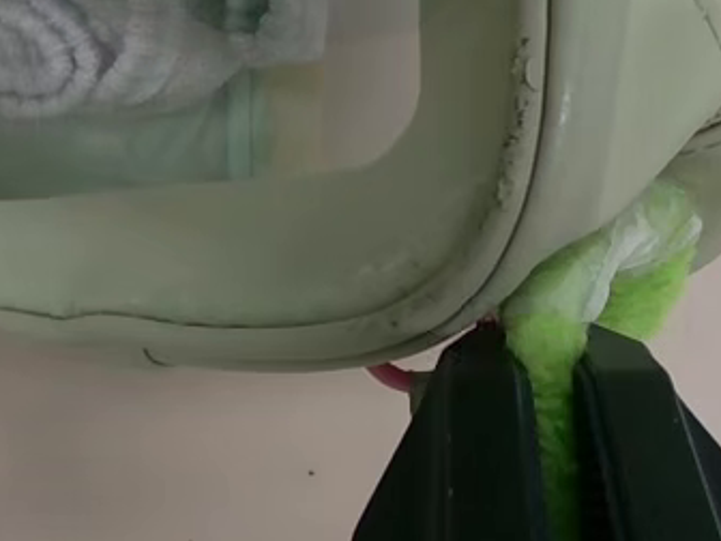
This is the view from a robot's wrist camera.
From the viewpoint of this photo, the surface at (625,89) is 7.7 centimetres away.
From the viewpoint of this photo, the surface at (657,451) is 6.7 centimetres away.
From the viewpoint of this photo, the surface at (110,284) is 12.0 centimetres away.
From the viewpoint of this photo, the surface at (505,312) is 8.4 centimetres away.
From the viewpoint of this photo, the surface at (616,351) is 8.1 centimetres away.
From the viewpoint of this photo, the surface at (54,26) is 15.4 centimetres away.
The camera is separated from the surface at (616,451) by 6.8 centimetres.
